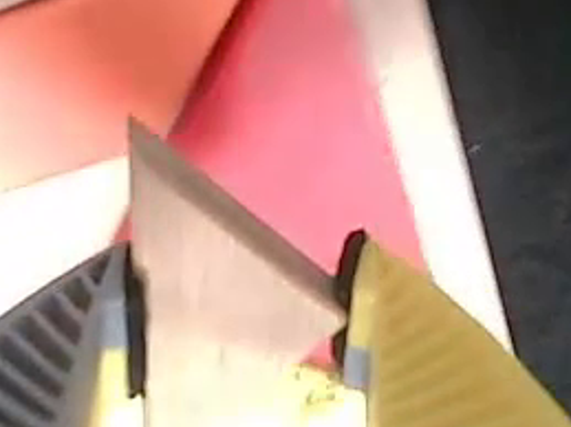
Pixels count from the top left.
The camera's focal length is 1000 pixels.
Operator: quick q: the square wooden tray at <393, 27> farther from cam than the spot at <446, 342>?
Robot: yes
Operator: What distance is the spot at <331, 18> from the camera at in cm? Round it.
Robot: 14 cm
Operator: the depth at the spot at <23, 9> in cm? Round it.
Robot: 13 cm
Operator: whether the spot at <254, 278> is farther from the viewer than the spot at <567, 234>
Robot: no
Operator: How far would I have to move to get from the spot at <331, 18> to the square wooden tray at <393, 27> in a straight line in cm? Round it.
Robot: 1 cm
Operator: Does the spot at <514, 91> fall at a range of less than 8 cm from the camera?
Robot: no
Operator: What depth would a depth sensor at the camera report for the spot at <272, 75> in cm? Round it.
Robot: 14 cm
